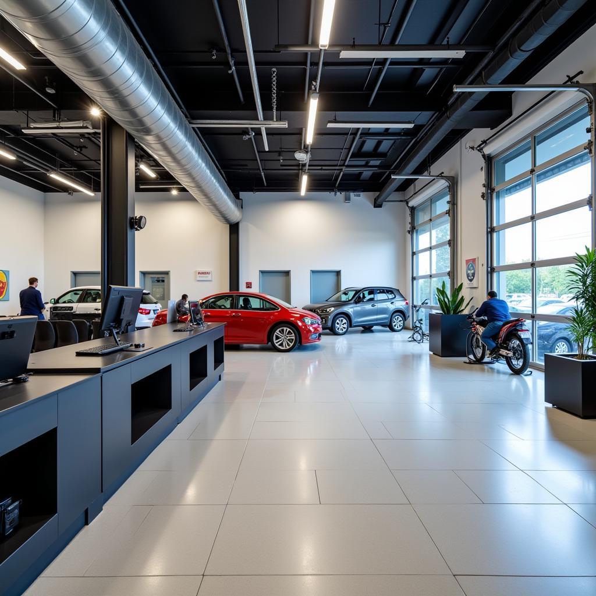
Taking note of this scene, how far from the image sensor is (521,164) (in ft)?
21.2

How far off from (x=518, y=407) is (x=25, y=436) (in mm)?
4186

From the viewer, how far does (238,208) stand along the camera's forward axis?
11.6 metres

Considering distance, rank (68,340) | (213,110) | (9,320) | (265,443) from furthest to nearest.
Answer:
(213,110)
(68,340)
(265,443)
(9,320)

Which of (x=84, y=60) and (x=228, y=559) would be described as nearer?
(x=228, y=559)

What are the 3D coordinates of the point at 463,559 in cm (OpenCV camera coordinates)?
(72, 115, 164)

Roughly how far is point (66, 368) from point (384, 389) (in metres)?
3.59

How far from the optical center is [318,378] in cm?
526

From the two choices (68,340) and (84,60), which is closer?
(84,60)

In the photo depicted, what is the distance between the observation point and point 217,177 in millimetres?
8719

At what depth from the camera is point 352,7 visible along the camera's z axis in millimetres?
4629

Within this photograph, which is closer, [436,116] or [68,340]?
[68,340]

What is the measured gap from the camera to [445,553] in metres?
1.68

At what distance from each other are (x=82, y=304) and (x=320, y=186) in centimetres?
794

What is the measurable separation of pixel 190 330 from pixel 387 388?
8.19ft

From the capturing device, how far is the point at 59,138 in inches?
332

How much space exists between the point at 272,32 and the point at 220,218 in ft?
21.4

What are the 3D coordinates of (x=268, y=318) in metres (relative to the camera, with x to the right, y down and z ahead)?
(-0.60, 0.41, 7.70)

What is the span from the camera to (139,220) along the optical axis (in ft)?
20.4

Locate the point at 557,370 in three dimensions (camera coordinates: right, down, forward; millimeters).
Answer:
(2682, 749, 3873)

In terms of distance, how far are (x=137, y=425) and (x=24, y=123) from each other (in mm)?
6813

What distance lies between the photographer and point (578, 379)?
3584mm

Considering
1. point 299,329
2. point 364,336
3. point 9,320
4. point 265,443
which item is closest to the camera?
point 9,320
